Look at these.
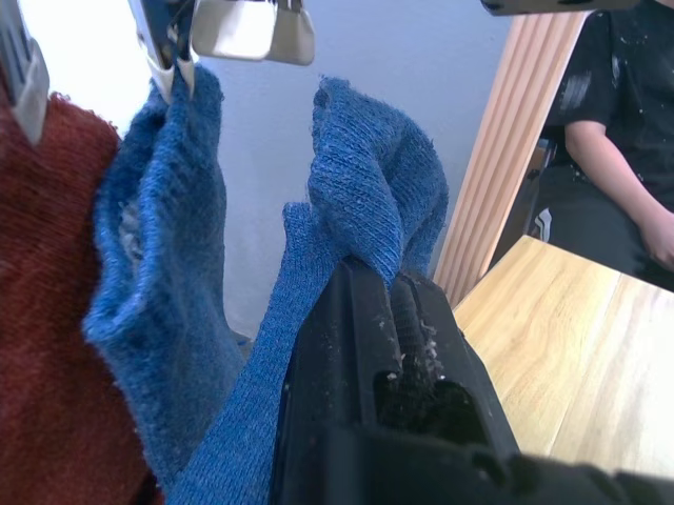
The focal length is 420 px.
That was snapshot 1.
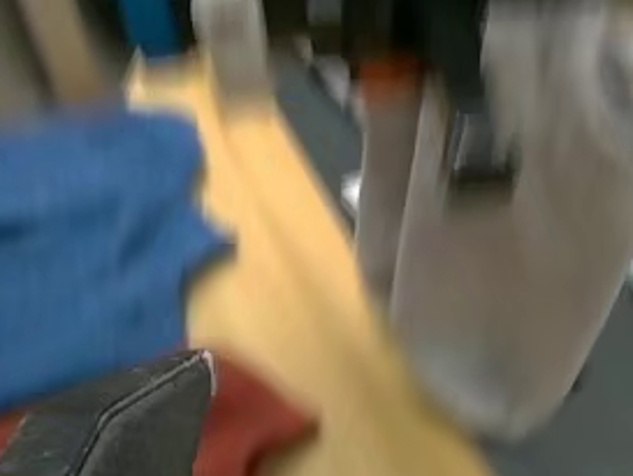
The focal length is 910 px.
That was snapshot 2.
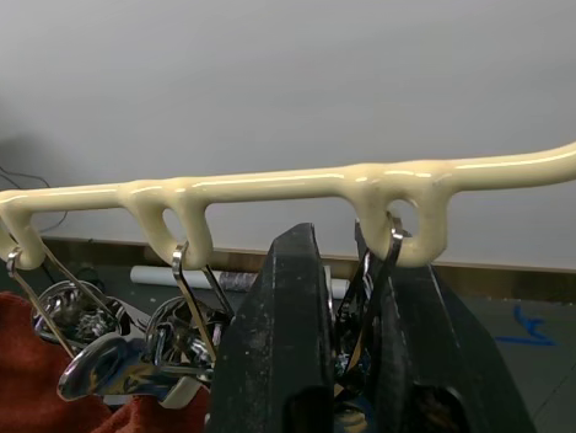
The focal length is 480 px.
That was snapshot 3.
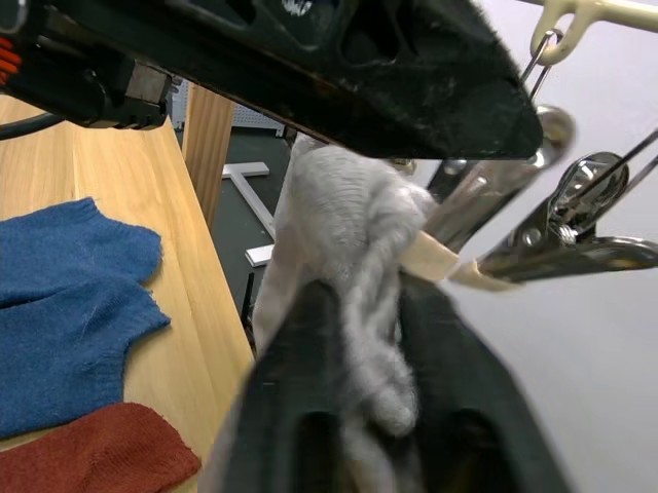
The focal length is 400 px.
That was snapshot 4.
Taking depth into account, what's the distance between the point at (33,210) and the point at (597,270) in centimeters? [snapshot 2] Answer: 25.1 cm
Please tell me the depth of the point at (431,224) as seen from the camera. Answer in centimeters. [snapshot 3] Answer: 7.1 cm
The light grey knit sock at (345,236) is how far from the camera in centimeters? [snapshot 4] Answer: 8.3 cm
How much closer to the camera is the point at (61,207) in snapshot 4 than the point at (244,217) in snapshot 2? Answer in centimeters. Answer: 10.8 cm
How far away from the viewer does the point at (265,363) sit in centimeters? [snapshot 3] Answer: 6.2 cm
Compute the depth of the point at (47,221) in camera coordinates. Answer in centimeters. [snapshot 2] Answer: 41.8 cm
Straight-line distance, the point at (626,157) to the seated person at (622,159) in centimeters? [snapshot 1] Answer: 2.1 cm
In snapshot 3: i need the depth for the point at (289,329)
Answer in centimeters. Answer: 6.6 cm
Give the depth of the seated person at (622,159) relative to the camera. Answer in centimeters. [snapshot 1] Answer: 86.9 cm
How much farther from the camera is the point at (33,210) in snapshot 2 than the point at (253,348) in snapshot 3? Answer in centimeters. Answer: 35.6 cm
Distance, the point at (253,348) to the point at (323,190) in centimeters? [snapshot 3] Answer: 2.6 cm
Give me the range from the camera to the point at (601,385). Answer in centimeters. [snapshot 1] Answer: 26.4 cm
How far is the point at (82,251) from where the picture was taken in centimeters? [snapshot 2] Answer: 40.7 cm
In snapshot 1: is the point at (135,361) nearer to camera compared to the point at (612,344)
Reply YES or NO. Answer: YES
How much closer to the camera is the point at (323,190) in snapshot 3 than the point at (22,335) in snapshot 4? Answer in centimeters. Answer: 16.8 cm
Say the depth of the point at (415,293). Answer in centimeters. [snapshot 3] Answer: 7.3 cm
